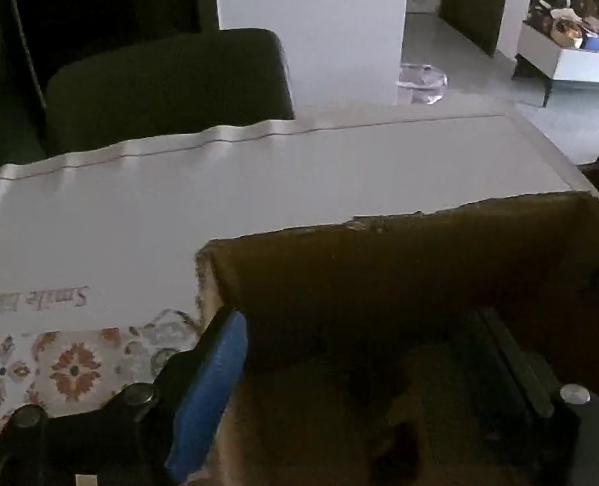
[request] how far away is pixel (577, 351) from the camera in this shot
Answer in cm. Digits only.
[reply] 23.4
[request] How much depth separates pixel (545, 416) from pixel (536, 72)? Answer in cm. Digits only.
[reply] 189.3
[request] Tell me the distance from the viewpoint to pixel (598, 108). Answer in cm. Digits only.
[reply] 189.4
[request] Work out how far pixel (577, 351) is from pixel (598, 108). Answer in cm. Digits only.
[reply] 245.0
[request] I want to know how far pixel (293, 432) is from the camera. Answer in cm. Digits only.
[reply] 26.7
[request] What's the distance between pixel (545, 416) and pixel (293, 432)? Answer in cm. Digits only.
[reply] 22.7
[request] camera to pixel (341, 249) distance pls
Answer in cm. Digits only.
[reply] 20.4
